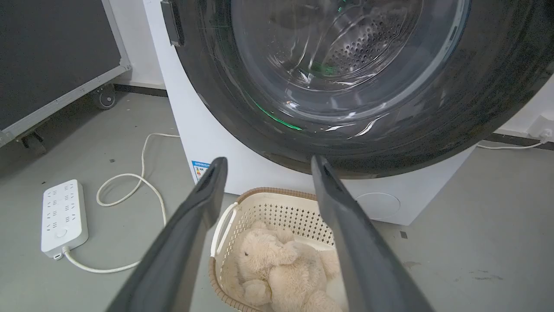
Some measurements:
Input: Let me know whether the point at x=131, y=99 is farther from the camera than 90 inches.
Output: No
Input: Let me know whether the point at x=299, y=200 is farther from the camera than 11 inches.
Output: Yes
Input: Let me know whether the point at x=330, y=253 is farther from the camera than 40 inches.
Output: No
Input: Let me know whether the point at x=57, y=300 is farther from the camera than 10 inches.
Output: Yes
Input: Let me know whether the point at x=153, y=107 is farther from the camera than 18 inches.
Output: Yes
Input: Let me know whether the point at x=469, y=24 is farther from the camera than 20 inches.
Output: No
